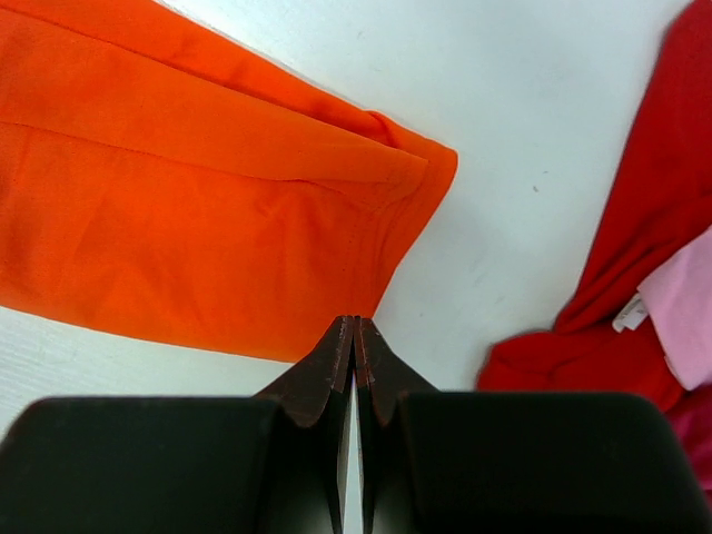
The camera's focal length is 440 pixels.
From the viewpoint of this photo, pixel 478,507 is one inch away.
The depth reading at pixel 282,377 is four inches.
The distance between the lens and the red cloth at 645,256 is ten inches.
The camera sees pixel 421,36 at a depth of nine inches.
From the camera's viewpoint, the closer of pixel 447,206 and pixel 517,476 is pixel 517,476.
